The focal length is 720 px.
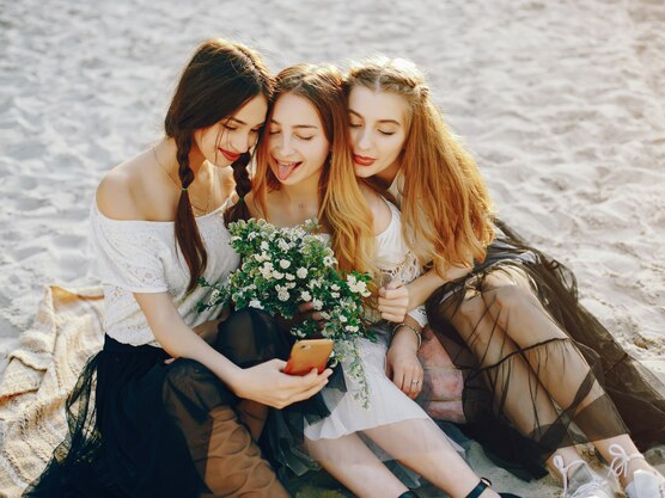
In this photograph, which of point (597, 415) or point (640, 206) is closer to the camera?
point (597, 415)

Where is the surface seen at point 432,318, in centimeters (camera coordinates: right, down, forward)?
(47, 33, 340)

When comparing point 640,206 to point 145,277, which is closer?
point 145,277

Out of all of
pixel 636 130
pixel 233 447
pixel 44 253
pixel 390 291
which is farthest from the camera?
pixel 636 130

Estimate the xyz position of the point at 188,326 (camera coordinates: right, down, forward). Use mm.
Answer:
(-606, 327, 3048)

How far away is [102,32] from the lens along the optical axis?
761 centimetres

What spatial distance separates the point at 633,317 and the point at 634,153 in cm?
190

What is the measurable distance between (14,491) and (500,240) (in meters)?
2.55

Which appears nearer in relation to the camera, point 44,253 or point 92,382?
point 92,382

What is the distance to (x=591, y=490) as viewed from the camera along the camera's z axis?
2.79 m

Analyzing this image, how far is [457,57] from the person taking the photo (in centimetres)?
703

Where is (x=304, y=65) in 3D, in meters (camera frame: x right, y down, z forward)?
(-0.12, -0.81, 3.18)

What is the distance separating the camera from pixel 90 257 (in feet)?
15.3

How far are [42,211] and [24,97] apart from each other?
6.19 feet

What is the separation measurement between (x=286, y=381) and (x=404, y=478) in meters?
0.71

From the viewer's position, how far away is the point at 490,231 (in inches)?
141

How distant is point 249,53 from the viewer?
2.94m

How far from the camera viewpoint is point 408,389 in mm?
3138

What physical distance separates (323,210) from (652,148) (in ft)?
10.7

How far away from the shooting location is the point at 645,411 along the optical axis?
3.15m

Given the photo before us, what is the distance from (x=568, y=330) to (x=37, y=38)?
6248mm

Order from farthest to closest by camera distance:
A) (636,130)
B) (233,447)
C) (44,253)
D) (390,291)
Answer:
(636,130) → (44,253) → (390,291) → (233,447)

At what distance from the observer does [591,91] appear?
628 centimetres
